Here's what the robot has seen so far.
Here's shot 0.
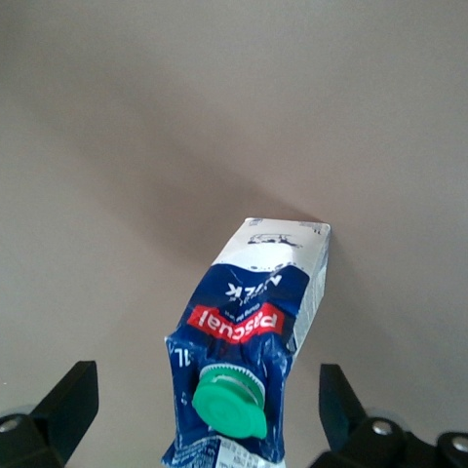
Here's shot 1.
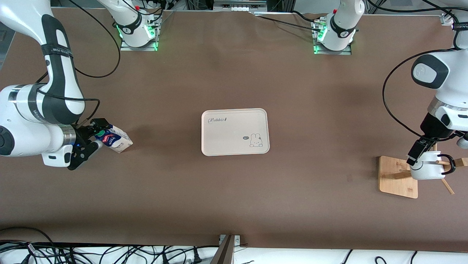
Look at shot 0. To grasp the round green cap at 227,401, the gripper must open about 0.03 m.
